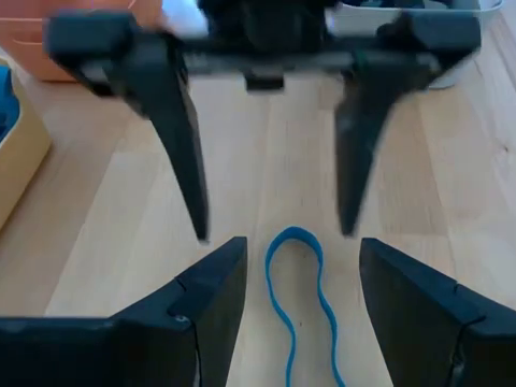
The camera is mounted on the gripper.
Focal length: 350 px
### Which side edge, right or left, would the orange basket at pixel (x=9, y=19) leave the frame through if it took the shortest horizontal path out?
Left.

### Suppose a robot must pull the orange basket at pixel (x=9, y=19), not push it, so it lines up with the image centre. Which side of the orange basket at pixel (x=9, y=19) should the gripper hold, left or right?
Right.

